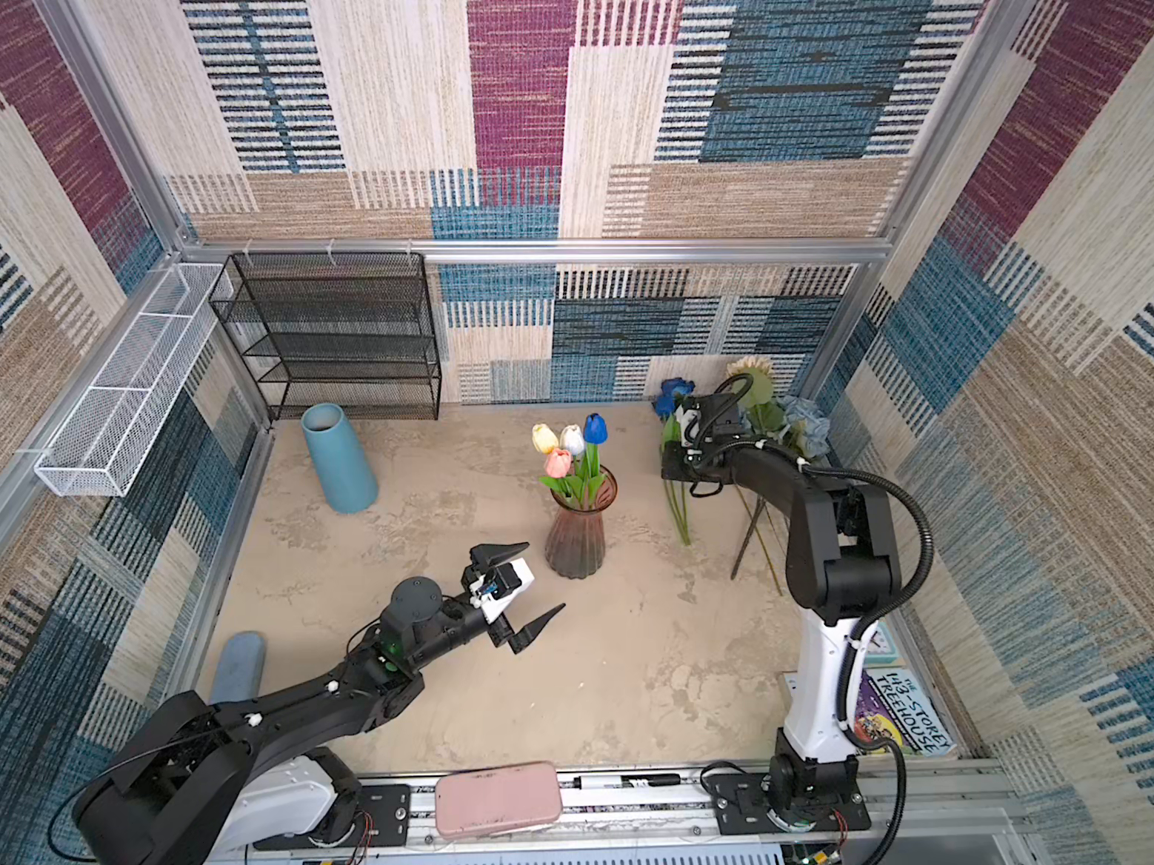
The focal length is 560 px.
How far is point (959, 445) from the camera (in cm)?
84.7
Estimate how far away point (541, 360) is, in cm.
120.3
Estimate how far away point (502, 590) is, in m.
0.63
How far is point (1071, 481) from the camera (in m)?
0.68
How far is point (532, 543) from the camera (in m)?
1.01
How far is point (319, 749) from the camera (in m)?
0.68
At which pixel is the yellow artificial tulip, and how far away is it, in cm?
(541, 435), 76.9 cm
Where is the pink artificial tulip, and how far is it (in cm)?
(558, 463), 74.2 cm
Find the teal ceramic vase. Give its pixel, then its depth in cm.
(349, 485), 100.6 cm
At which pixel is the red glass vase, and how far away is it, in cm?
(575, 543), 102.0 cm
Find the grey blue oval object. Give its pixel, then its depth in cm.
(239, 671), 83.8 cm
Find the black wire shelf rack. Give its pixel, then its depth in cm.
(353, 333), 113.0 cm
